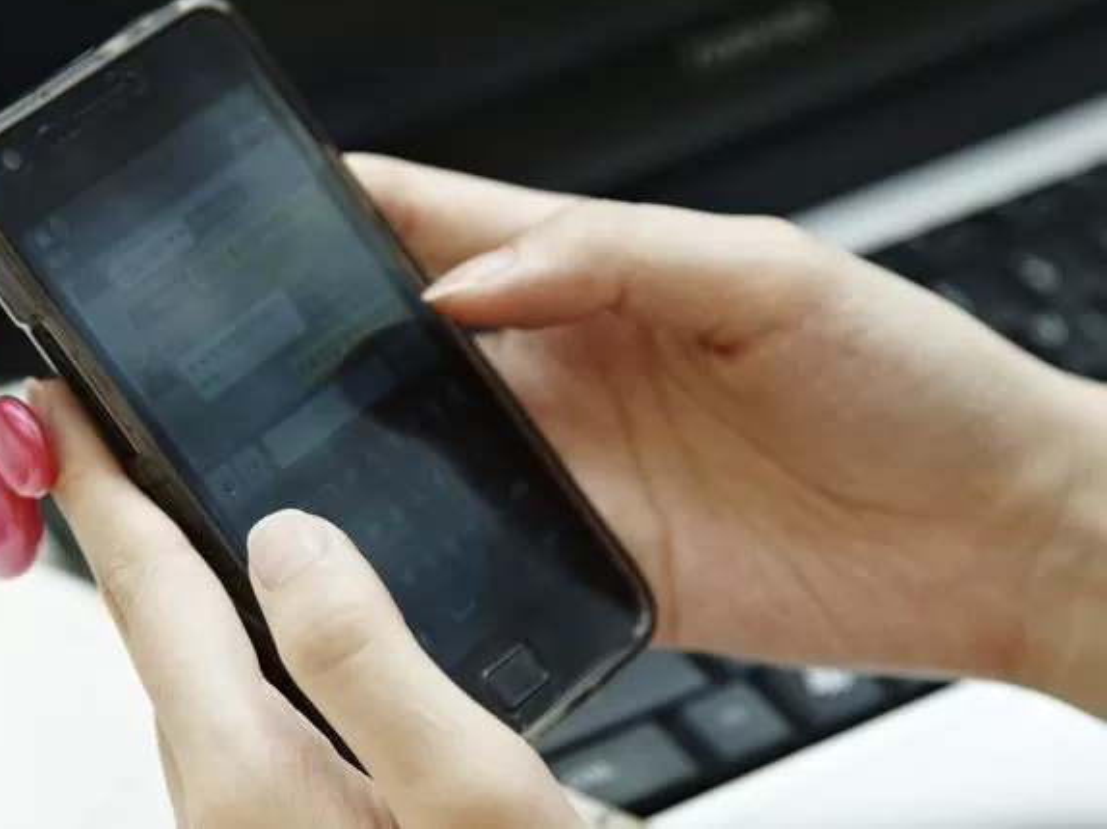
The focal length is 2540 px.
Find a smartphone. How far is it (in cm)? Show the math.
Position in the image: (280, 353)
Edge pixels: (31, 93), (593, 683)
Size in the image = sqrt((593 - 31)**2 + (683 - 93)**2) = 815 px
True size ~ 12.7 cm
Distance from the camera = focal length * true size / size in the image = 2540 * 12.7 / 815 = 39.6 cm
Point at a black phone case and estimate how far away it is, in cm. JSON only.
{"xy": [118, 409], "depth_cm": 37.5}
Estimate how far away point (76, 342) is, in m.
0.373
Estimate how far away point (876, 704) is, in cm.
42.3
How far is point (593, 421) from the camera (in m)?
0.445
